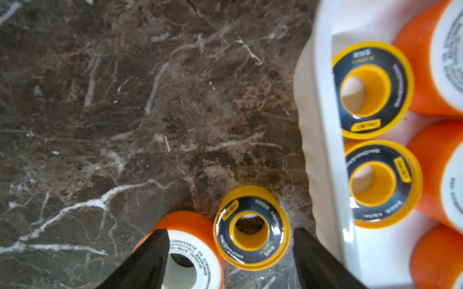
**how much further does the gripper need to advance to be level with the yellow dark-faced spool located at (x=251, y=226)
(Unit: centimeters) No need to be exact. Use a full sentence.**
The approach depth from the fingertips to the yellow dark-faced spool located at (x=251, y=226) is about 3 centimeters.

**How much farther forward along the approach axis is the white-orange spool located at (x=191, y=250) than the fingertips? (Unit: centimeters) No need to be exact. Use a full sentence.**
The axial distance from the jaws to the white-orange spool located at (x=191, y=250) is 1 centimeter.

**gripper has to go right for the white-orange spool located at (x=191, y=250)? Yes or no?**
no

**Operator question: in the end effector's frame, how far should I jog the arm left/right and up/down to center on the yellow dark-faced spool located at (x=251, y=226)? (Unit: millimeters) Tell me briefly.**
The gripper should go 18 millimeters right and 32 millimeters down.

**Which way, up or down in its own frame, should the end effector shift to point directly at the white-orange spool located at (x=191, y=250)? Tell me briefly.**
Go down.

